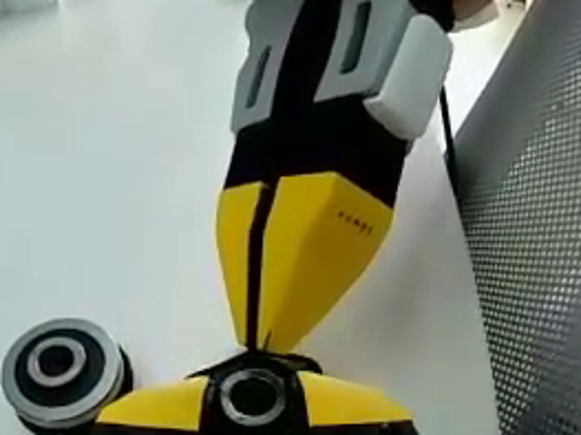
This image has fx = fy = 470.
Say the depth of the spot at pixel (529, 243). The depth is 7.8 inches.
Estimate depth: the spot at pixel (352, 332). About 6.7 inches from the camera.
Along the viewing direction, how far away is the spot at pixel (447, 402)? Close to 5.7 inches.
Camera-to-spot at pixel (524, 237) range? It's roughly 7.9 inches from the lens.
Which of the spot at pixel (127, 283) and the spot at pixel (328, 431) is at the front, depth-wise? Pretty sure it's the spot at pixel (328, 431).
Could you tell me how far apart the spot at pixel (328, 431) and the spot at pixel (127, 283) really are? The distance is about 5.0 inches.
